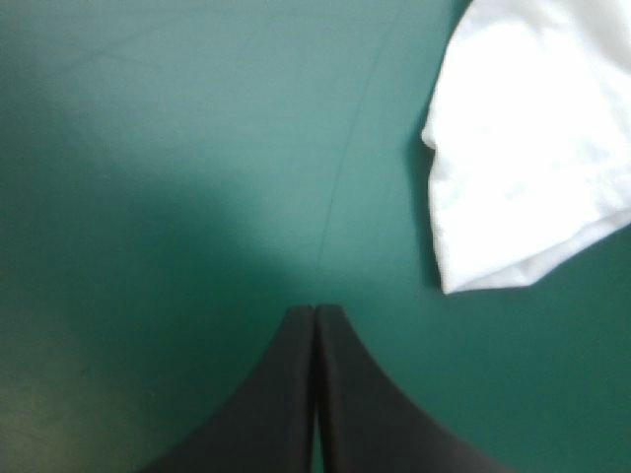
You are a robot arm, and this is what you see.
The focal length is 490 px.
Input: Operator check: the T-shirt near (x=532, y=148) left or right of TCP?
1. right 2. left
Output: 1
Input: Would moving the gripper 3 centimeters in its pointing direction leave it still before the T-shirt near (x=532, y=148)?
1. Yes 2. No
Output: 1
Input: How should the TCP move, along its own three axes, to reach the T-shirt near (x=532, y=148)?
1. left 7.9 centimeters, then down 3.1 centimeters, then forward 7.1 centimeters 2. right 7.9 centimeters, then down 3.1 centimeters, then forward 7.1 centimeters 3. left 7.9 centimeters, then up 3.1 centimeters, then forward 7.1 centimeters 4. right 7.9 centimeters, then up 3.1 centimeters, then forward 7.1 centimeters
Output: 4
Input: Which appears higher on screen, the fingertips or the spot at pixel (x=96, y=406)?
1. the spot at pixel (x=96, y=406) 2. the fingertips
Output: 2
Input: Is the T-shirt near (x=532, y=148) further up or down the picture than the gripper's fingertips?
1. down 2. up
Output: 2
